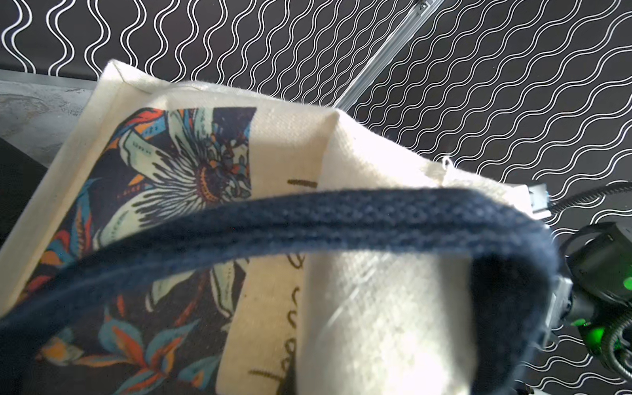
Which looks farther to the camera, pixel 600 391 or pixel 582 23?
pixel 600 391

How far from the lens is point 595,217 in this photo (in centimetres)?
52.6

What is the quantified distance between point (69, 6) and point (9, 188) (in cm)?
25.1

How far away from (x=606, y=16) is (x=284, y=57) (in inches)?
25.45

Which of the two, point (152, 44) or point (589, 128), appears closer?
point (152, 44)

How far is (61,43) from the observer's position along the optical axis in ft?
1.244

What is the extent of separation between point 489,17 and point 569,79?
0.739 feet

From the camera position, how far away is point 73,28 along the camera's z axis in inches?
14.60

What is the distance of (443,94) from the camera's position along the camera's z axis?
703mm

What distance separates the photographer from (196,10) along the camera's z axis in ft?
1.442

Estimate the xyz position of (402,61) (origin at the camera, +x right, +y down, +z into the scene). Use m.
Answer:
(0.250, -0.366, 0.765)

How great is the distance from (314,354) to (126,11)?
1.671ft

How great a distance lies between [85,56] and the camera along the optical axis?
15.98 inches

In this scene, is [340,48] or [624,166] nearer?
[624,166]

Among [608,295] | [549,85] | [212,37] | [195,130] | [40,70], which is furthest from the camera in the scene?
[549,85]

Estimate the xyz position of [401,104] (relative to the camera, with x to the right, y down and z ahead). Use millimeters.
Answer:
(250, -254, 774)

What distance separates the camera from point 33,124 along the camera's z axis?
1.121 ft

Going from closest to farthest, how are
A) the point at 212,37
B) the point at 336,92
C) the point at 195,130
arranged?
the point at 195,130
the point at 212,37
the point at 336,92

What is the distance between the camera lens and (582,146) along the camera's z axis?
535 millimetres

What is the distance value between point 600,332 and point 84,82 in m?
0.723

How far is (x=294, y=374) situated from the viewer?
6.4 centimetres

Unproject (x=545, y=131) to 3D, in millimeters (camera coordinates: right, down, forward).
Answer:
(506, -135, 573)

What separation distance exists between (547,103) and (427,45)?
12.58 inches
